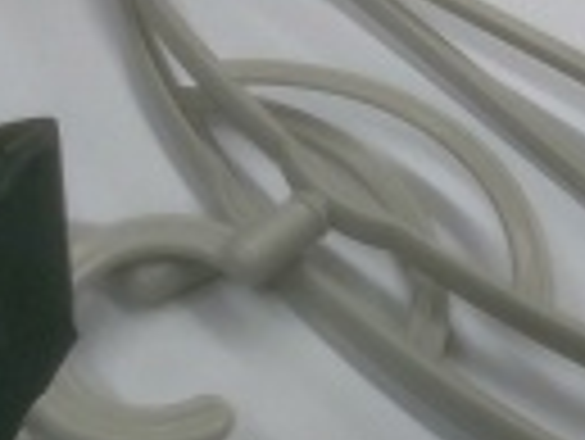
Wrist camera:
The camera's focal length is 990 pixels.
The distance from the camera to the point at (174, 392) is 9 inches.
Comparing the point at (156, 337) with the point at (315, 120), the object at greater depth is the point at (315, 120).
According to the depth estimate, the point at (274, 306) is 10 inches from the camera.
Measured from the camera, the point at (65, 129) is 12 inches away.
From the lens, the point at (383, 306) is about 10 inches away.
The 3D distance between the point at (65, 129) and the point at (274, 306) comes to 4 inches.
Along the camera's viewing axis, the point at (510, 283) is 11 inches out.
